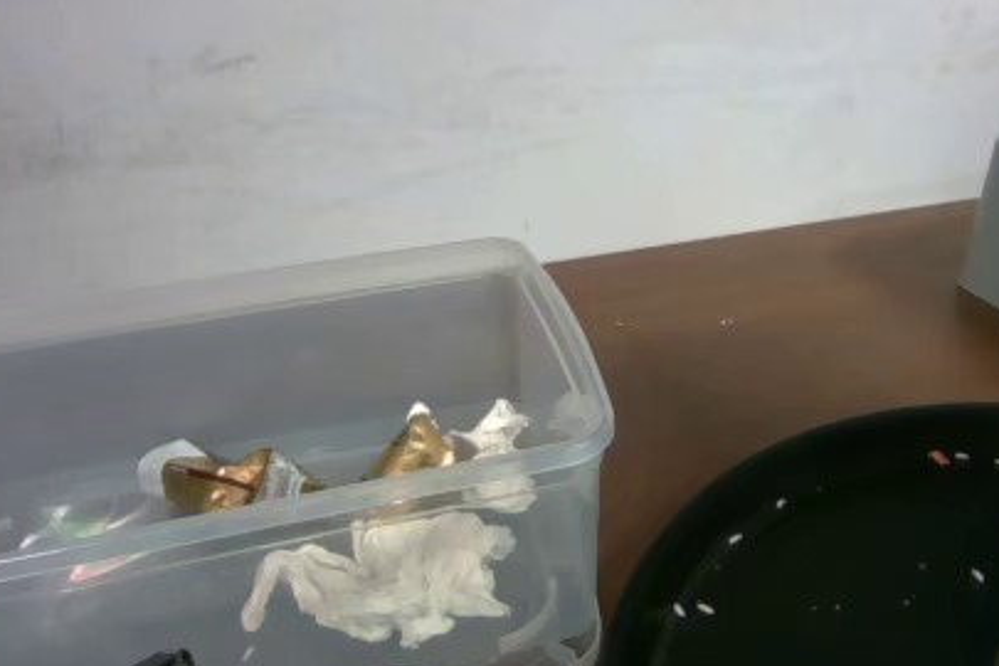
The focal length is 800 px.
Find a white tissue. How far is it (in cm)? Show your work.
Location: (415, 578)
Edge pixels: (247, 601), (492, 573)
Apparent size = sqrt((492 - 247)^2 + (601 - 573)^2) = 247 px
Actual size ≈ 7.7 cm
Depth = focal length * actual size / apparent size = 800 * 7.7 / 247 = 24.9 cm
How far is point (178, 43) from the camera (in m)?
0.495
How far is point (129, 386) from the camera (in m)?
0.377
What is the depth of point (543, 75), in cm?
56.4
